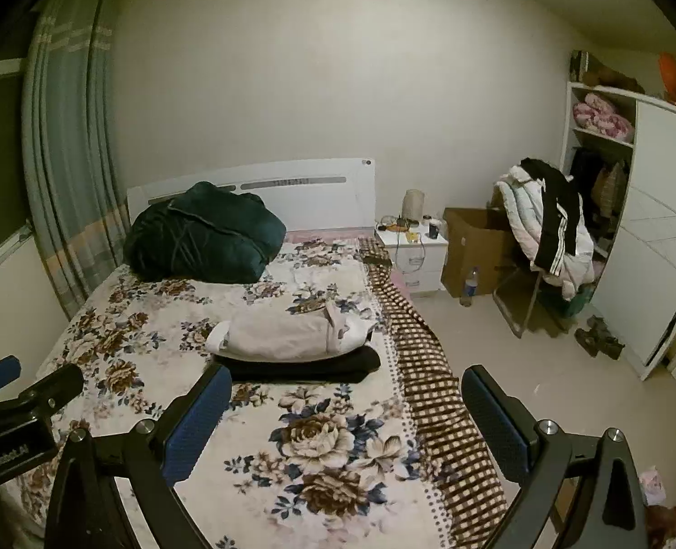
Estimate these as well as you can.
Please tell me the depth of point (x=568, y=203) as seen from the camera. Report lengths in feet.
Answer:
4.1
Give the depth of point (x=194, y=93) relative to the camera. Report lengths in feet.
Answer:
4.5
I want the one farther from the camera, point (x=302, y=450) or point (x=162, y=238).
Answer:
point (x=162, y=238)
is point (x=404, y=142) behind point (x=383, y=305) depth-wise
Answer:
Yes.
depth of point (x=541, y=156)
Report lengths in feet.
Answer:
6.0
